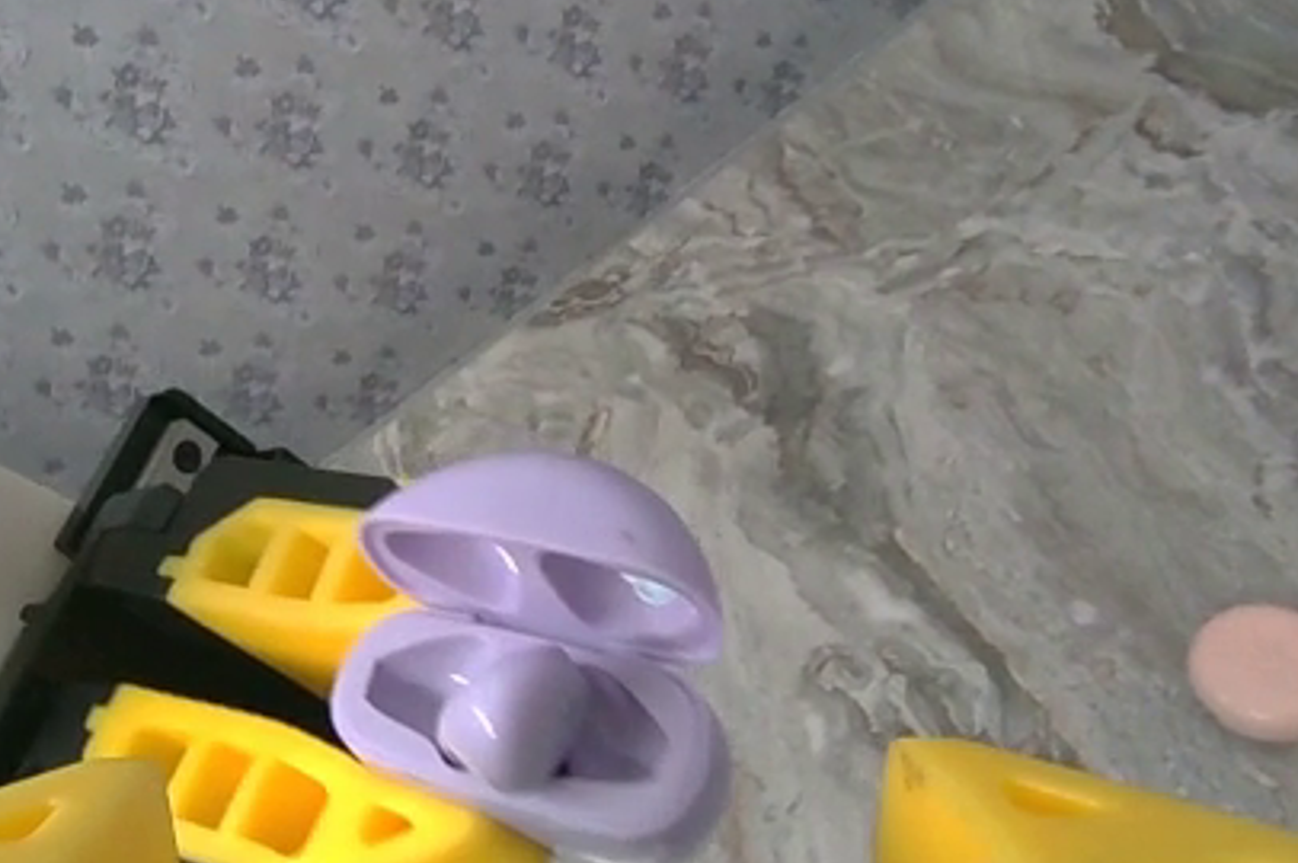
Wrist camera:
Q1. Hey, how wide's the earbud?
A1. 1.4 centimeters.

